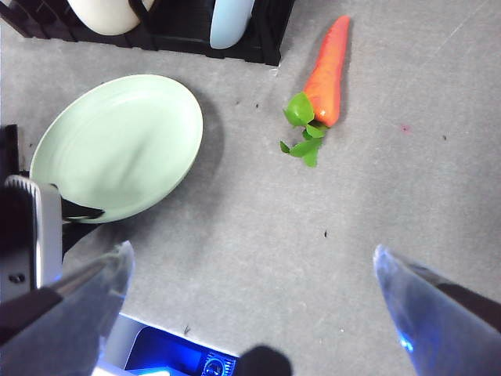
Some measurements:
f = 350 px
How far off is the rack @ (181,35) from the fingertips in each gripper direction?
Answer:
3.6 in to the left / 3.5 in up / 14.0 in forward
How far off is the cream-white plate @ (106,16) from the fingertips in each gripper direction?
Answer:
6.2 in to the left / 4.1 in up / 11.8 in forward
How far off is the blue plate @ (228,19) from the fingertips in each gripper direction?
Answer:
0.9 in to the left / 3.8 in up / 9.1 in forward
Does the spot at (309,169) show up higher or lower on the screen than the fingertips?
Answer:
higher
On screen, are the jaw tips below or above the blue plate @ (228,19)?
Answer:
below
